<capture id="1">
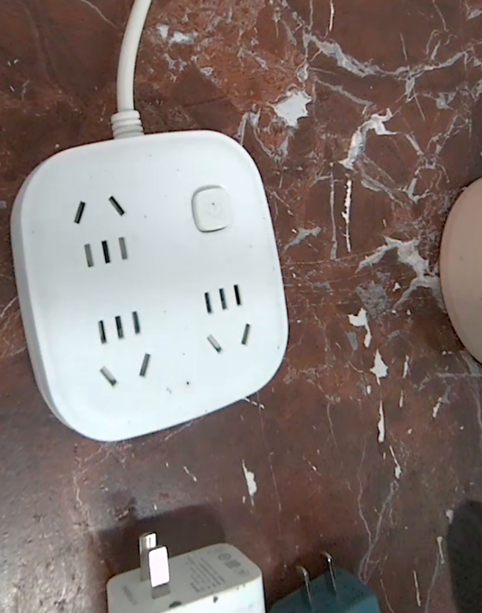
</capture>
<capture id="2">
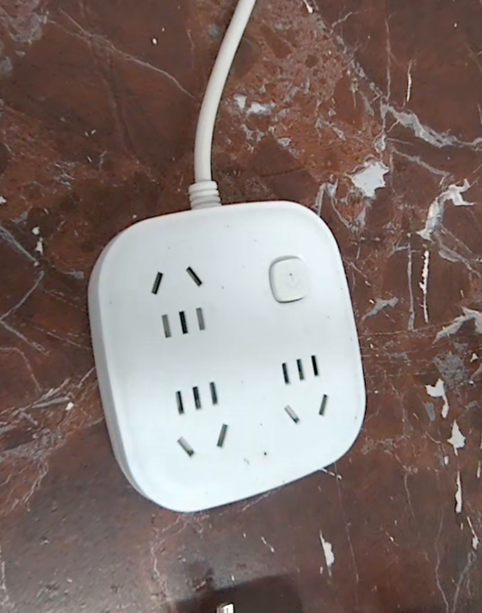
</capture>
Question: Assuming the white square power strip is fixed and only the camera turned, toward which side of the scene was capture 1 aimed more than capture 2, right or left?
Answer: right

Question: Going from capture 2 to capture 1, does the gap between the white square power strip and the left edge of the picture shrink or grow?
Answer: shrink

